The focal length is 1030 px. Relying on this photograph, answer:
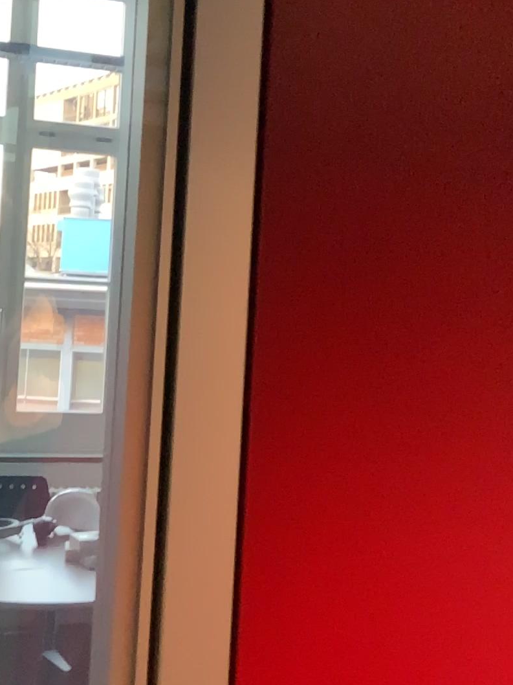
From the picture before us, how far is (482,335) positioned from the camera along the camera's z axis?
2.52 feet

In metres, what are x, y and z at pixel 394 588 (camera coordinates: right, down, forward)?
(0.10, 0.18, 0.76)

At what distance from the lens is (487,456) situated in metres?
0.77

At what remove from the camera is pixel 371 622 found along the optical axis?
2.46 feet

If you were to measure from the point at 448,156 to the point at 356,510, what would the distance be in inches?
10.5

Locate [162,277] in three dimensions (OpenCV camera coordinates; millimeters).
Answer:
(-63, -44, 692)

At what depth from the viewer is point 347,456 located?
0.74m

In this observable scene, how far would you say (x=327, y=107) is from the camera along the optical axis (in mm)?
721

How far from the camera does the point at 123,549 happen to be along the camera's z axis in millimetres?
709

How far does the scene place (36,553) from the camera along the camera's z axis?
3958 mm

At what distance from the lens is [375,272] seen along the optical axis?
0.74 meters

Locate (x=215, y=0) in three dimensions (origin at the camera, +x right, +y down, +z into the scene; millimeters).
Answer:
(-28, -232, 688)

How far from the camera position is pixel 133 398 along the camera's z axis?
696mm

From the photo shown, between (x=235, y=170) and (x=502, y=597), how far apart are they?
0.37 meters
